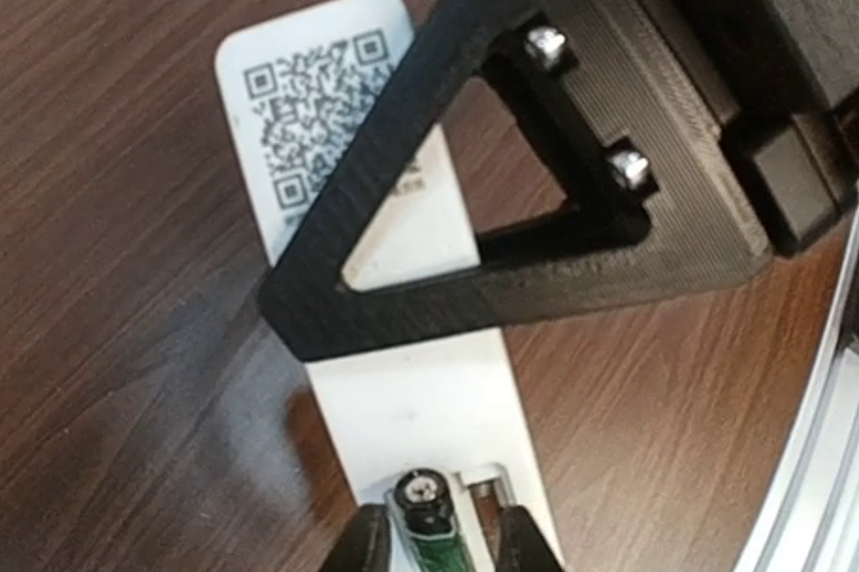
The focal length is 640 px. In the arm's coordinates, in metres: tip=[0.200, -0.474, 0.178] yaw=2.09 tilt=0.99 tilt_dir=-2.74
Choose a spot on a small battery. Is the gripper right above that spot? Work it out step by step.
Small battery: pixel (422, 495)
Going straight down, the gripper lands at: (430, 535)
Offset right in the picture ~ -0.002 m
Offset up in the picture ~ 0.007 m
Picture right, in the arm's axes = (cos(yaw), sin(yaw)) = (cos(2.09), sin(2.09)) = (-0.496, 0.868)
Picture up, in the arm's axes = (-sin(yaw), cos(yaw)) = (-0.868, -0.496)
Move = offset right * picture right + offset up * picture up = -0.002 * (-0.496, 0.868) + 0.007 * (-0.868, -0.496) = (-0.005, -0.005) m
Target = tip + move = (0.200, -0.474) + (-0.005, -0.005) = (0.195, -0.479) m
Length of the move = sqrt((-0.005)**2 + (-0.005)**2) = 0.007 m
Lined up (within 0.02 m)? 0.007 < 0.02, so yes
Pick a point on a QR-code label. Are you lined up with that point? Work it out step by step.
QR-code label: pixel (313, 95)
Going straight down, the gripper lands at: (430, 535)
Offset right in the picture ~ -0.026 m
Offset up in the picture ~ 0.067 m
Picture right, in the arm's axes = (cos(yaw), sin(yaw)) = (cos(2.09), sin(2.09)) = (-0.496, 0.868)
Picture up, in the arm's axes = (-sin(yaw), cos(yaw)) = (-0.868, -0.496)
Move = offset right * picture right + offset up * picture up = -0.026 * (-0.496, 0.868) + 0.067 * (-0.868, -0.496) = (-0.045, -0.056) m
Target = tip + move = (0.200, -0.474) + (-0.045, -0.056) = (0.155, -0.530) m
Length of the move = sqrt((-0.045)**2 + (-0.056)**2) = 0.072 m
Lined up (within 0.02 m)? 0.072 >= 0.02, so no
